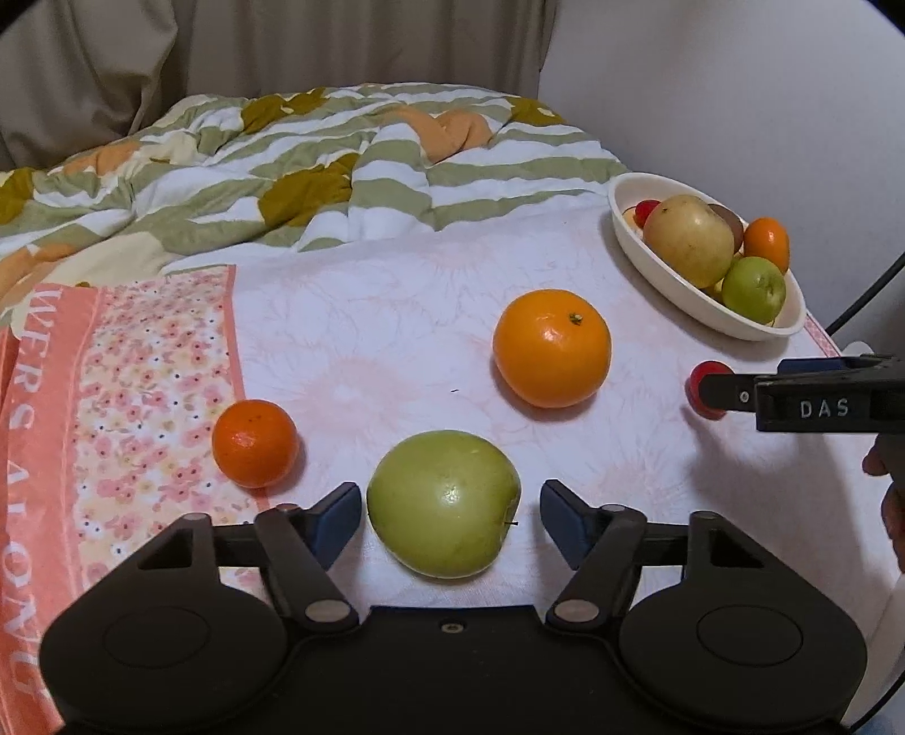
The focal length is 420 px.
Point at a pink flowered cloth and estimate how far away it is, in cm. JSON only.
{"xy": [142, 368], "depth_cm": 18.8}
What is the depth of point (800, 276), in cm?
63.2
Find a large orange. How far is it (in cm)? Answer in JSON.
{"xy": [552, 348], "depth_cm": 17.8}
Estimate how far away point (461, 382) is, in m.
0.21
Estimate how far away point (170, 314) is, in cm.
21.5
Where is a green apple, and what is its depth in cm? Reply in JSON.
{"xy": [444, 504], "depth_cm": 12.8}
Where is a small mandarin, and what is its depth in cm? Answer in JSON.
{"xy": [255, 442], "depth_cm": 15.0}
